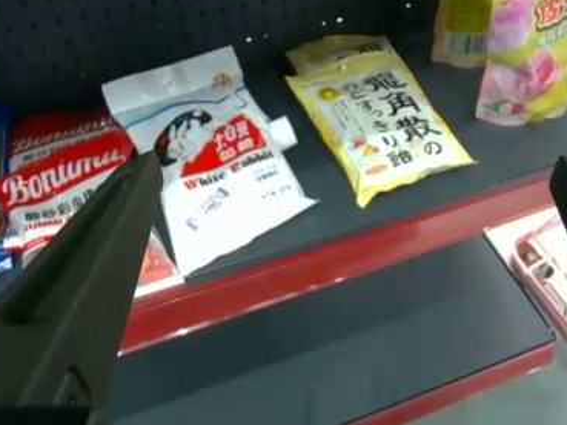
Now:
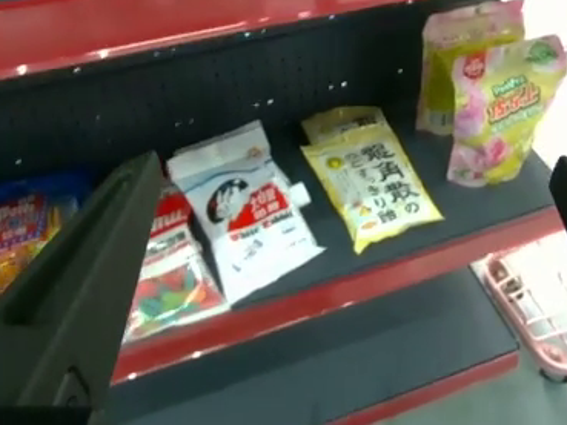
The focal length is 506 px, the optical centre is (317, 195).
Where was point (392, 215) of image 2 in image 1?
[407, 157]
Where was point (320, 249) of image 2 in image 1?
[309, 201]
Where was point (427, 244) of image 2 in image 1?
[455, 196]
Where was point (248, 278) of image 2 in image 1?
[208, 239]
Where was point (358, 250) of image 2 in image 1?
[362, 203]
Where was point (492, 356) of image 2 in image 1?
[524, 351]
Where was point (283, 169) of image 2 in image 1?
[261, 103]
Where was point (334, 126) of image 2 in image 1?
[327, 54]
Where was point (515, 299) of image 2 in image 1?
[551, 286]
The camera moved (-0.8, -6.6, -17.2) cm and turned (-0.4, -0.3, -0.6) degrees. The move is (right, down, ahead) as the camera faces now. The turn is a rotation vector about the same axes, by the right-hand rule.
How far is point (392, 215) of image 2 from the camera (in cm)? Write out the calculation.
In image 1: (407, 157)
Lens distortion: small
Without the rotation = (407, 157) rotated by (0.4, 0.3, 0.6) degrees = (410, 154)
Parallax in y = 154 - 215 = -61 px
Pixels from centre = 154 - 195 = -41 px
Depth = (focal length * move down - pixels from centre * move ahead) / parallax = (506 * (-6.6) - (-41) * (-17.2)) / (-61) = (-3339.6 - 705.2) / (-61) = -4044.8 / (-61) = 66.3 cm
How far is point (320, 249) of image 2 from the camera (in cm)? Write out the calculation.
In image 1: (309, 201)
Lens distortion: small
Without the rotation = (309, 201) rotated by (0.4, 0.3, 0.6) degrees = (312, 197)
Parallax in y = 197 - 249 = -52 px
Pixels from centre = 197 - 195 = 2 px
Depth = (focal length * move down - pixels from centre * move ahead) / parallax = (506 * (-6.6) - 2 * (-17.2)) / (-52) = (-3339.6 - (-34.4)) / (-52) = -3305.2 / (-52) = 63.6 cm
